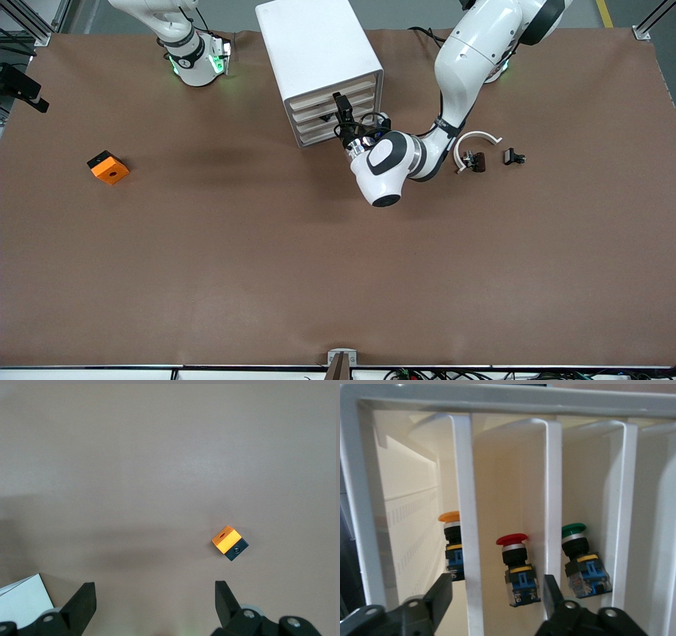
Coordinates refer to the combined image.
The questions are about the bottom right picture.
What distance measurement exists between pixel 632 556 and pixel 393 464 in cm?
27.9

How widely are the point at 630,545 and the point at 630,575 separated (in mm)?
39

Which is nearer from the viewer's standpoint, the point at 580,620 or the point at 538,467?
the point at 580,620

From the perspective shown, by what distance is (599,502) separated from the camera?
21.1 cm

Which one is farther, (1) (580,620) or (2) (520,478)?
(2) (520,478)

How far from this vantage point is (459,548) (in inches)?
8.65

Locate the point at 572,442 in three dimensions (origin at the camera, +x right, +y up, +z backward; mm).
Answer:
(72, 79, -230)

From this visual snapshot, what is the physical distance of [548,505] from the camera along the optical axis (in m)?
0.159

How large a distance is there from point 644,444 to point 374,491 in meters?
0.253

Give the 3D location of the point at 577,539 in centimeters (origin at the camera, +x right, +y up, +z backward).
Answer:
(7.4, -3.0, -22.4)

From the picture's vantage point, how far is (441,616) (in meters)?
0.133

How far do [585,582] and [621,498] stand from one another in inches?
3.48

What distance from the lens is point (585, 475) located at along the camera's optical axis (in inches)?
8.98

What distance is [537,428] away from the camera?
160 millimetres

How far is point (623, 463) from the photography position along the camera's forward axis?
16.9 centimetres

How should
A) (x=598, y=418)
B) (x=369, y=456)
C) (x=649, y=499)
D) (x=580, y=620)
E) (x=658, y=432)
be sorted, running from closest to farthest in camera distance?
(x=580, y=620) < (x=369, y=456) < (x=598, y=418) < (x=658, y=432) < (x=649, y=499)

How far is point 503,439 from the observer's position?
0.695 feet
